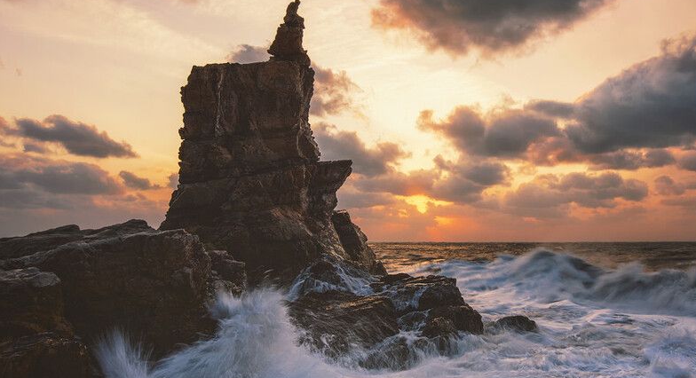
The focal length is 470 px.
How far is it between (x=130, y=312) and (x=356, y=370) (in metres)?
4.14

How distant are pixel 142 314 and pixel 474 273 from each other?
80.1 feet

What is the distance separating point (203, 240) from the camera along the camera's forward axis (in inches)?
622

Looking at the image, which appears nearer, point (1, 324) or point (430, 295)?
point (1, 324)

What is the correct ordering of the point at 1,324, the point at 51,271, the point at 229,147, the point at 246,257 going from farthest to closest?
1. the point at 229,147
2. the point at 246,257
3. the point at 51,271
4. the point at 1,324

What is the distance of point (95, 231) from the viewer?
13233 mm

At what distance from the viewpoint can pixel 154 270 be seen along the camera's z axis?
29.2ft

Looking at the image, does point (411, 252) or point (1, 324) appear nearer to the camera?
point (1, 324)

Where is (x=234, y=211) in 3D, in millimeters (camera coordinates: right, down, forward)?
(-3731, 804, 16614)

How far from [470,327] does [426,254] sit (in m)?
47.9

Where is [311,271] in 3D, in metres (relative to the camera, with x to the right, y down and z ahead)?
(-1.04, 2.55, 14.42)

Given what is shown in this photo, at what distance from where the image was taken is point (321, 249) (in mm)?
16613

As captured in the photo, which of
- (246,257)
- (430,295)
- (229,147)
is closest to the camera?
(430,295)

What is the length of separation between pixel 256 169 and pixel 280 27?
624 centimetres

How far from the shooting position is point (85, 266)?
8.43 meters

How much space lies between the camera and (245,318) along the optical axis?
31.3 ft

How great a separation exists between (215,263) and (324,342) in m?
4.11

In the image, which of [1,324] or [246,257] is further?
[246,257]

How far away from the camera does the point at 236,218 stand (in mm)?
16391

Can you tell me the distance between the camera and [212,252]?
1343 cm

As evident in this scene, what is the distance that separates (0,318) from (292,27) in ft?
50.9

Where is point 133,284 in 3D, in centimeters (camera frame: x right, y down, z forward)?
(-362, 167, 864)

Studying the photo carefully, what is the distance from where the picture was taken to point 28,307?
725 centimetres
